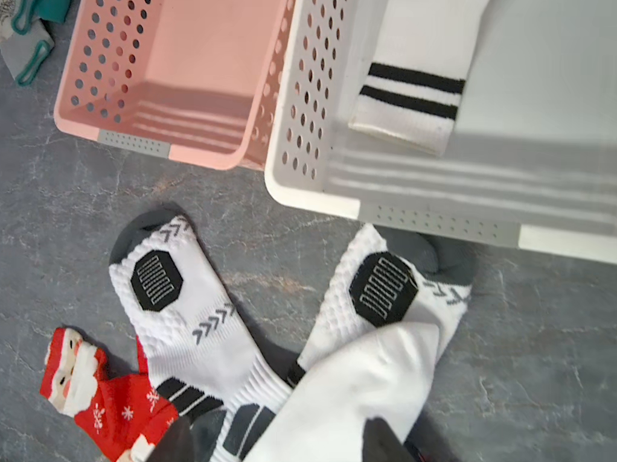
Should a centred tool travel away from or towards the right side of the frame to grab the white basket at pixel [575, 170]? Towards
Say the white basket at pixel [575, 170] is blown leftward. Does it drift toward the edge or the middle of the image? The middle
